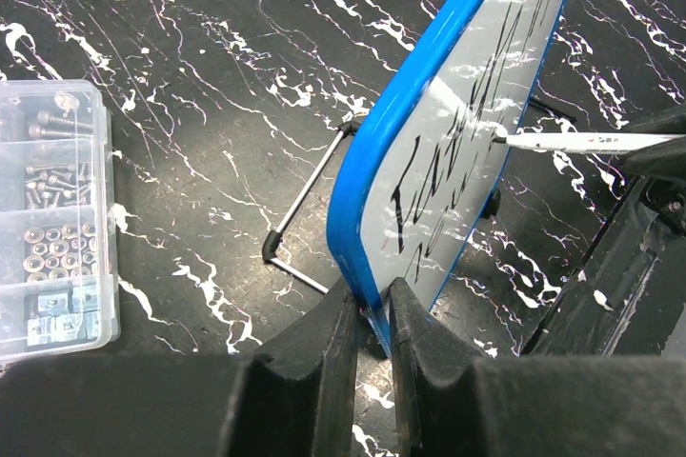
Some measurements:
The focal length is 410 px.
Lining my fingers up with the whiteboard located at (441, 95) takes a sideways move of 1.7 centimetres right.
